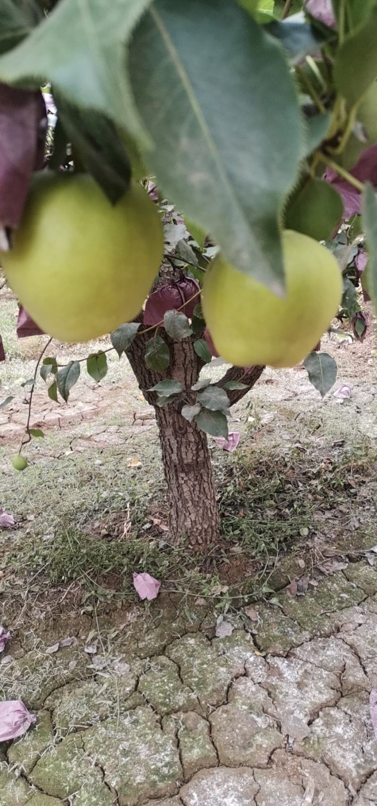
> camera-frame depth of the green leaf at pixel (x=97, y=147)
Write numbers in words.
thirty-three centimetres
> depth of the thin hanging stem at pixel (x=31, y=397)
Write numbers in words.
one hundred twenty-three centimetres
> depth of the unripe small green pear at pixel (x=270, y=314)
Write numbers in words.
thirty-six centimetres
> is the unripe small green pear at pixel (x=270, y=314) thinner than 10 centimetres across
yes
